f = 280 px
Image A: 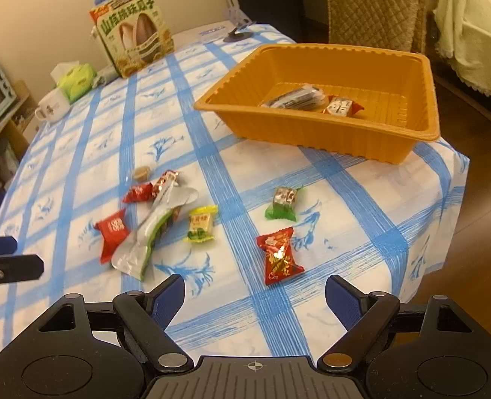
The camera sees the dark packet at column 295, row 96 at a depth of 36.7 cm.
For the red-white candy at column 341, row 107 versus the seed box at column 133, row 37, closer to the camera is the red-white candy.
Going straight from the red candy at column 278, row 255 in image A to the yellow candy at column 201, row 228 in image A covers 8.5 cm.
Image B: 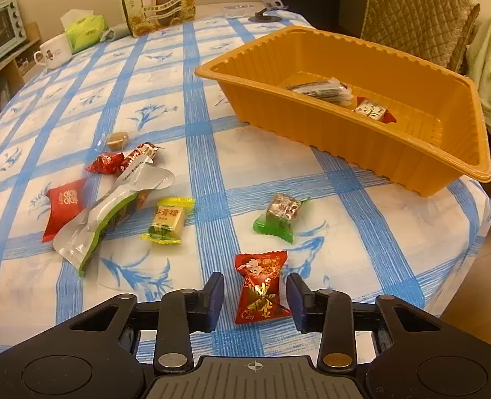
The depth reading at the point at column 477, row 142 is 17.1 cm.
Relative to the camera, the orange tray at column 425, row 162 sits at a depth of 18.3 cm.
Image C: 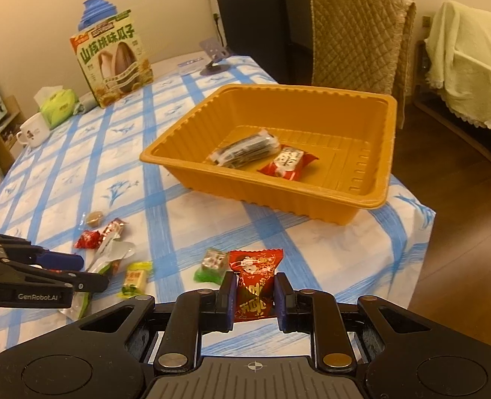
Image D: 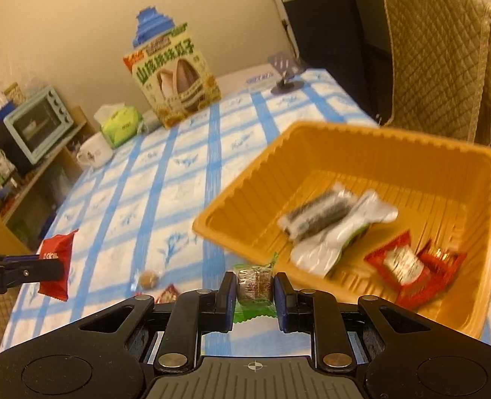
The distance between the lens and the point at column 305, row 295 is 9.5 cm.
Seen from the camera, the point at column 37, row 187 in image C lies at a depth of 48.8 cm.
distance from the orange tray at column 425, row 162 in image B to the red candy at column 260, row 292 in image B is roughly 15.5 cm
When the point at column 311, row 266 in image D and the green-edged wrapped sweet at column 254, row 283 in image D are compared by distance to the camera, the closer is the green-edged wrapped sweet at column 254, row 283 in image D.
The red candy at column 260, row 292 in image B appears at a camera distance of 15.7 cm.
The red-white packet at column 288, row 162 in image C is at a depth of 31.9 cm.
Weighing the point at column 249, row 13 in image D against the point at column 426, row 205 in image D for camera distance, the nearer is the point at column 426, row 205 in image D.
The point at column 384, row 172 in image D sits 31.3 cm from the camera.
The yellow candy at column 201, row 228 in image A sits 27.1 cm from the camera.
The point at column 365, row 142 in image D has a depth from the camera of 31.2 cm.
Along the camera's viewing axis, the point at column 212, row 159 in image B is 26.1 cm out.
